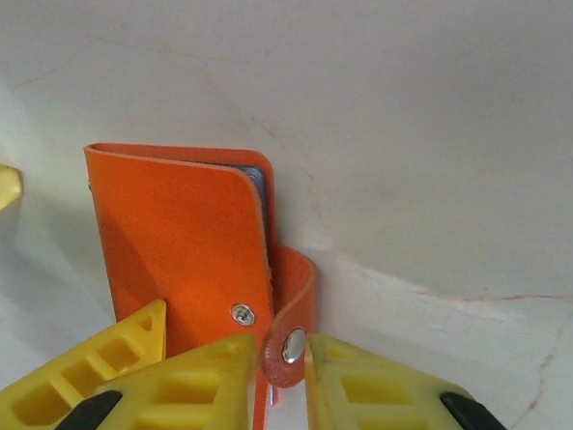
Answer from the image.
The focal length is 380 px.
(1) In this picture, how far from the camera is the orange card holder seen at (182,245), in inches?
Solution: about 4.8 in
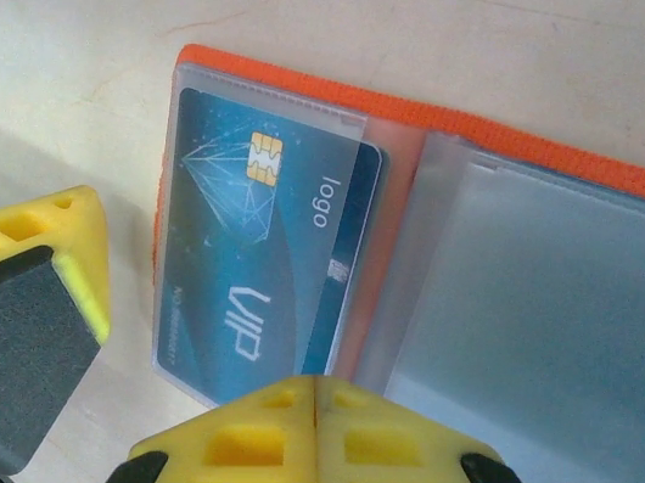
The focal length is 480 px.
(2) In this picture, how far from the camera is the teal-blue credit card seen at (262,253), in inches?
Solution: about 4.9 in
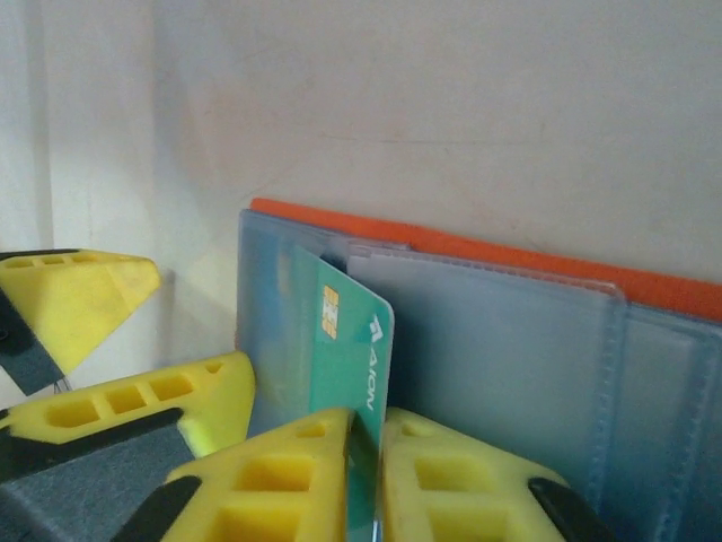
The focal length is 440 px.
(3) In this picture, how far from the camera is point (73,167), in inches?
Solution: about 15.4 in
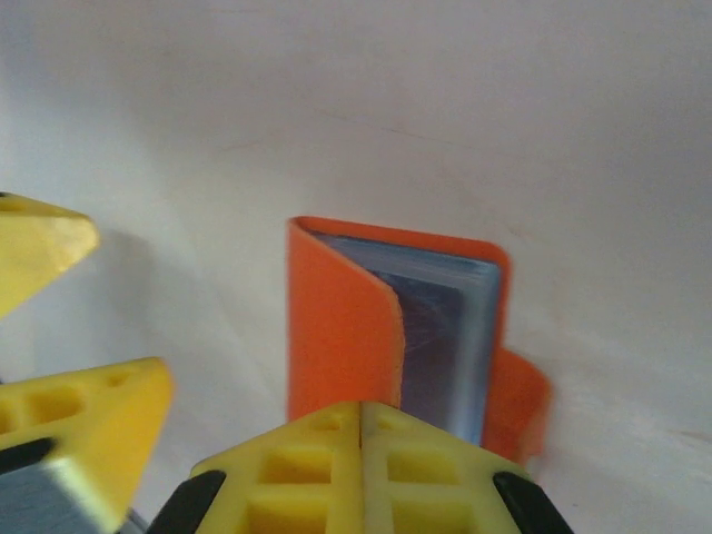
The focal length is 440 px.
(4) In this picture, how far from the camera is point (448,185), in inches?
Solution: about 4.8 in
